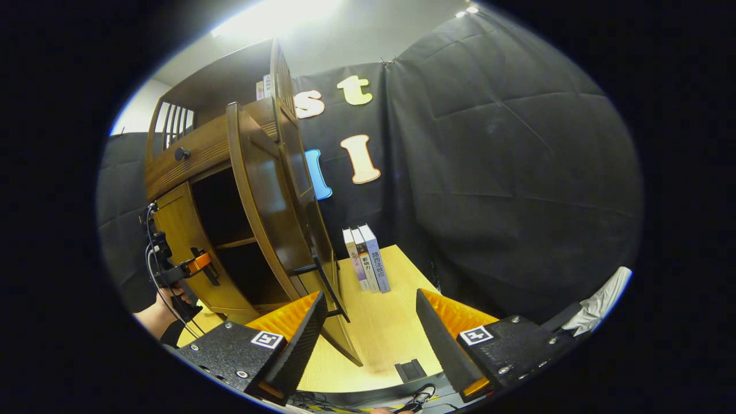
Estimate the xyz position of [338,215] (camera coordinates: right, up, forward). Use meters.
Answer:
(-0.101, -0.016, 0.601)

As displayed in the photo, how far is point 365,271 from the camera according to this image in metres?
0.300

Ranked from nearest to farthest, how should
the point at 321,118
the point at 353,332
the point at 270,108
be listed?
the point at 270,108 < the point at 353,332 < the point at 321,118

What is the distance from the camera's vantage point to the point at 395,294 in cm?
30.0

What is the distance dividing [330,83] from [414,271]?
2.404ft

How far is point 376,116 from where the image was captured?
1.869 ft

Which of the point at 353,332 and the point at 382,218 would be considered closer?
the point at 353,332

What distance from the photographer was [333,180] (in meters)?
0.578

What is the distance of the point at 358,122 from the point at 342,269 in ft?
1.720

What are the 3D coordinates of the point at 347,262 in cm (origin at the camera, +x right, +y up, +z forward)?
(-5.7, -15.4, 47.2)

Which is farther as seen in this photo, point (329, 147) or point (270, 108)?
point (329, 147)

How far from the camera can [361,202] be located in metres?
0.612

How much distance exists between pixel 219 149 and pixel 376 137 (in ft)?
1.714

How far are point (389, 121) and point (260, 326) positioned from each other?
2.225 feet

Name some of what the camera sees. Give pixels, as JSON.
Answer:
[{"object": "light wooden table", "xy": [379, 333]}]

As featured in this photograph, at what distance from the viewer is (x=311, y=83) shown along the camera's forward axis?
0.494 meters

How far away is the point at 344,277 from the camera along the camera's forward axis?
0.396 meters

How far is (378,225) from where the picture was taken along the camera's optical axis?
0.639 meters
